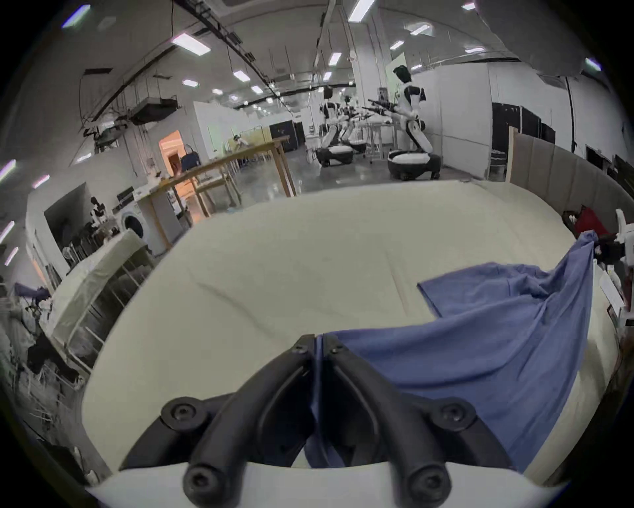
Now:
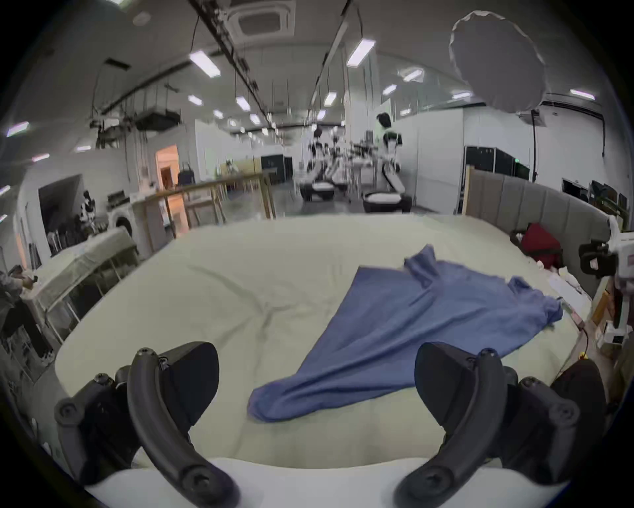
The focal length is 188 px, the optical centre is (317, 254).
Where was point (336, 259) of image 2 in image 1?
[393, 257]
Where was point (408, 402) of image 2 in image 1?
out of view
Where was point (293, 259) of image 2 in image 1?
[334, 260]
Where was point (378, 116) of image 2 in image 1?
[395, 70]
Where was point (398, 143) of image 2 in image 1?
[421, 98]
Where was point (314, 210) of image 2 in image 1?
[335, 175]
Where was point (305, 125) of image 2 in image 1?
[312, 88]
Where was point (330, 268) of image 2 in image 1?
[389, 274]
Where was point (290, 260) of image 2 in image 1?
[330, 263]
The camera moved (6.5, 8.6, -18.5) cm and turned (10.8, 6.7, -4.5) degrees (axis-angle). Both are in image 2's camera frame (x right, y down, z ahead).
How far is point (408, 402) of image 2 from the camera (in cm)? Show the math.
Match in image 1: out of view, so can't triangulate
Estimated depth: about 20.1 cm
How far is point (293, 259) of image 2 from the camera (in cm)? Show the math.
Match in image 1: (334, 260)
Lens distortion: small
Corrected for the turn = (334, 260) rotated by (-10.8, -6.7, 4.5) degrees = (310, 297)
Parallax in y = 297 - 259 = 38 px
Pixels from centre = 297 - 254 = 43 px
Depth = (focal length * move down - pixels from centre * move ahead) / parallax = (188 * 8.6 - 43 * (-18.5)) / 38 = (1616.8 - (-795.5)) / 38 = 2412.3 / 38 = 63.5 cm
